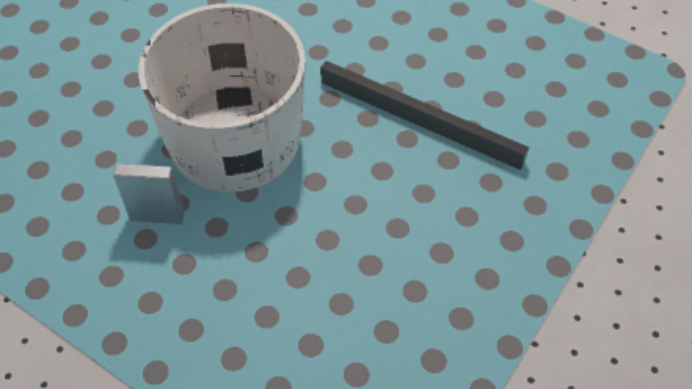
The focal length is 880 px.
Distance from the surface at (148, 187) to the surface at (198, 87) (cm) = 11.7
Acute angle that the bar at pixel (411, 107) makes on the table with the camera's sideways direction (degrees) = 30
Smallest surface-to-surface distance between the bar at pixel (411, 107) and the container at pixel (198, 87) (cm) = 3.2
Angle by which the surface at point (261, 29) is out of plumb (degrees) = 3
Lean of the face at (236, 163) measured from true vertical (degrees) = 5
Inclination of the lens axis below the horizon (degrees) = 57
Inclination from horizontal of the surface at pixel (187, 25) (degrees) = 86
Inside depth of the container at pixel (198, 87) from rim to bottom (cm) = 7.8
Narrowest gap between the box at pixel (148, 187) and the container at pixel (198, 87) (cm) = 1.9
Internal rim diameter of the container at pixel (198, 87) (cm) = 10.4
